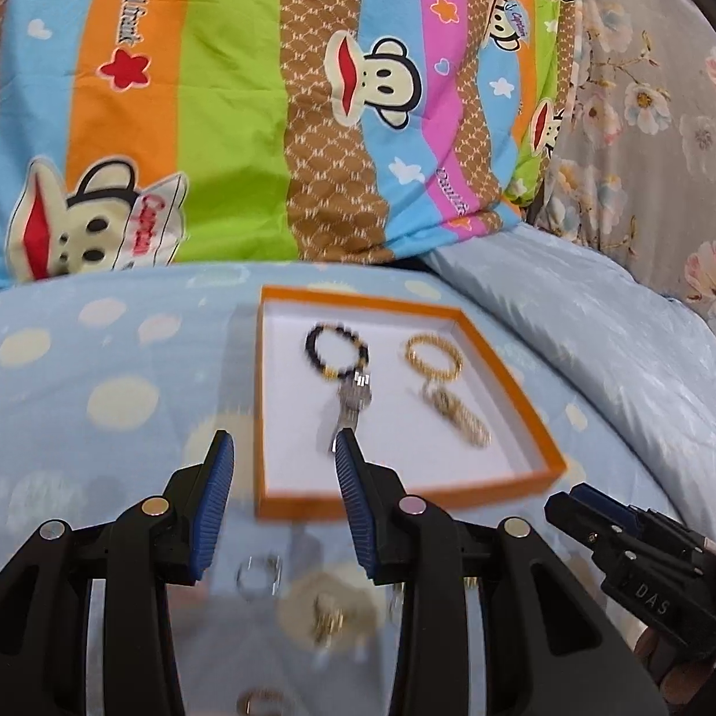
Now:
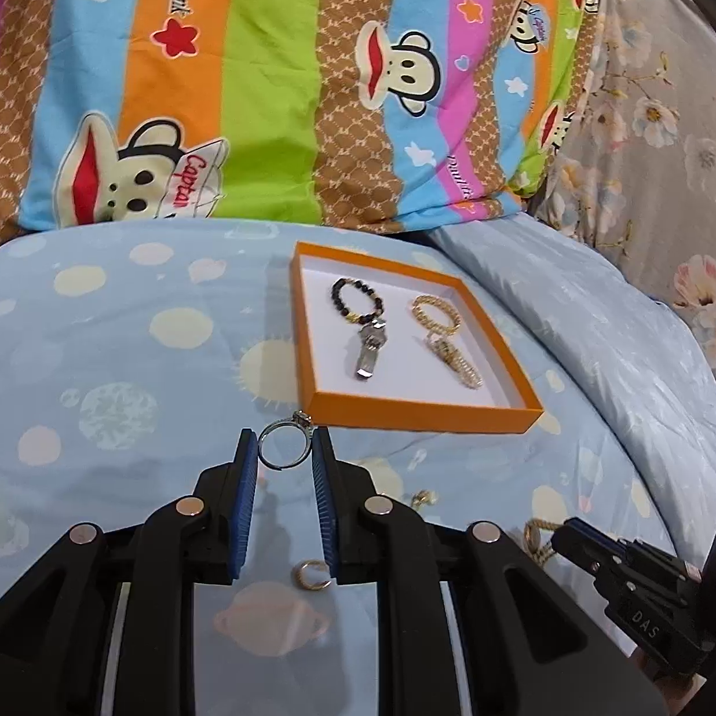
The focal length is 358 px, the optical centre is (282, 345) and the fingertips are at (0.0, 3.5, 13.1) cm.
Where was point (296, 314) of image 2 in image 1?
[257, 378]
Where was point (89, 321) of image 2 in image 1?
[25, 399]
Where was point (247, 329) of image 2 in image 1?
[198, 401]
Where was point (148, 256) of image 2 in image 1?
[98, 315]
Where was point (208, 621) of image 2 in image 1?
out of view
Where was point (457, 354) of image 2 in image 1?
[460, 406]
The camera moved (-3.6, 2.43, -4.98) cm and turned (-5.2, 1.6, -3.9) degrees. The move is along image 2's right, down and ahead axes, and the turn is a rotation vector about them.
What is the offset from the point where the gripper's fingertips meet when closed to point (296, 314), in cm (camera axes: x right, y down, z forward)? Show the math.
Same point in image 1: (257, 378)
Lens distortion: small
With the camera's turn undone = (257, 378) rotated by (5.2, -1.6, 3.9) degrees = (246, 343)
Parallax in x = 246 - 296 = -50 px
Pixels from centre = 246 - 282 = -36 px
Depth = (focal length × move right - pixels from centre × move ahead) / parallax = (358 × (-3.6) - (-36) × (-4.98)) / (-50) = (-1288.8 - 179.28) / (-50) = -1468.08 / (-50) = 29.4 cm
Right of the camera = (x - centre x) × depth / focal length = (296 - 282) × 29.4 / 358 = 1.1 cm
Down from the camera = (y - centre y) × depth / focal length = (314 - 345) × 29.4 / 358 = -2.5 cm
From the fingertips = (right, down, depth) - fingertips = (1.1, -2.5, 29.4) - (0.0, 3.5, 13.1) = (1.1, -6.0, 16.3) cm
Would closing now pinch that exact spot? no
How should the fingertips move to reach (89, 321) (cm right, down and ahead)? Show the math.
Same point in image 1: (25, 399)
Lens distortion: too large to triangulate
Depth ≈ 24.9 cm
Right of the camera ≈ -15.0 cm
Down from the camera ≈ -1.9 cm
From the fingertips = (right, down, depth) - fingertips = (-15.0, -1.9, 24.9) - (0.0, 3.5, 13.1) = (-15.0, -5.4, 11.8) cm
Would closing now pinch that exact spot? no
